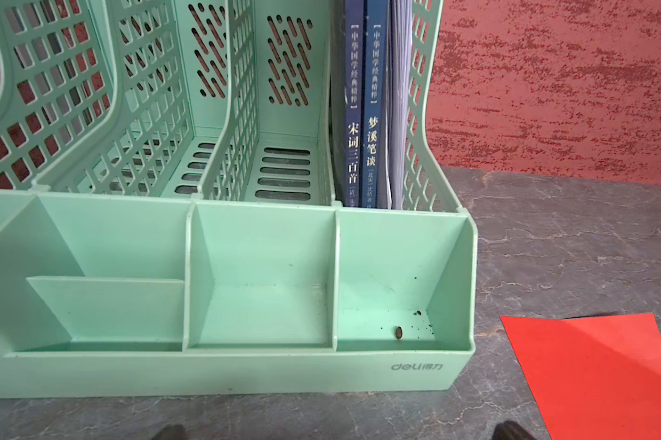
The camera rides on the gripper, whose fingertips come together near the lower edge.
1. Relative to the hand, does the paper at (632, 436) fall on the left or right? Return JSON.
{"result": "right"}
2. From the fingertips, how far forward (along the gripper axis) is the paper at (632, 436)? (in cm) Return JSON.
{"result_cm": 7.1}
